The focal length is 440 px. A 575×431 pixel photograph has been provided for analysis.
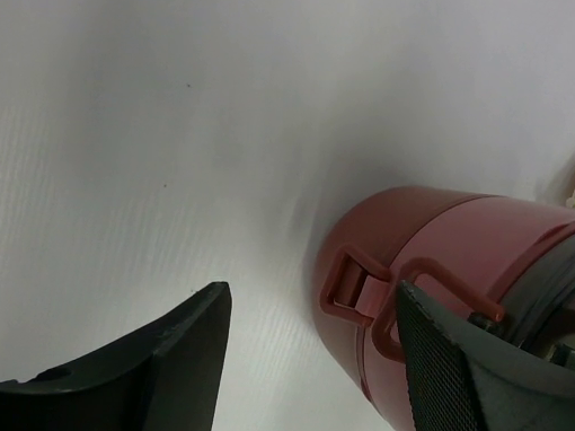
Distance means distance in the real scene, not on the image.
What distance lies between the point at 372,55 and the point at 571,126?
19.4 cm

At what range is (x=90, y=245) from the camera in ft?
0.858

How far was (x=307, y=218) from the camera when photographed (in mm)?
300

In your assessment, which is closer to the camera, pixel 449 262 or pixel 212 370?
pixel 212 370

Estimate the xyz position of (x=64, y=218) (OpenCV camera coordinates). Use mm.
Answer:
(-127, 2, 255)

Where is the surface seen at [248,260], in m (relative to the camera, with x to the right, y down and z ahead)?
(-0.025, 0.030, 0.292)

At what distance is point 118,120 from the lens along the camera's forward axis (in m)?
0.256

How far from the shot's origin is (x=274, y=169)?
0.944 ft

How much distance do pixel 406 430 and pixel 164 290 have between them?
0.167 m

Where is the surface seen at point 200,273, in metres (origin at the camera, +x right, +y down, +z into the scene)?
(-0.056, 0.037, 0.284)

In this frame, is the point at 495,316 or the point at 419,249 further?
the point at 419,249

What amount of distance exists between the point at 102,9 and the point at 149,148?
0.251 feet

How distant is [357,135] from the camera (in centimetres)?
30.2

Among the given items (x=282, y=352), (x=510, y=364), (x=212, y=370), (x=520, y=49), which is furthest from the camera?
(x=520, y=49)

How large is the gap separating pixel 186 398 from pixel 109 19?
0.727 ft

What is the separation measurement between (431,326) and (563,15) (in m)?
0.351

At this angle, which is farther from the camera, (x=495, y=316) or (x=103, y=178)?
(x=103, y=178)

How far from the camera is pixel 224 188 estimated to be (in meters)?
0.280

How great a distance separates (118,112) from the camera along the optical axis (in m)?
0.255

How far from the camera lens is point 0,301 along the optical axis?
0.251 metres

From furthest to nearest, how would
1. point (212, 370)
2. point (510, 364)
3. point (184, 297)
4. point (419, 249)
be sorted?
point (184, 297) > point (419, 249) > point (212, 370) > point (510, 364)

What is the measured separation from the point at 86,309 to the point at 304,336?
0.475ft

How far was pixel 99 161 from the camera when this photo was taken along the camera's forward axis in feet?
0.841
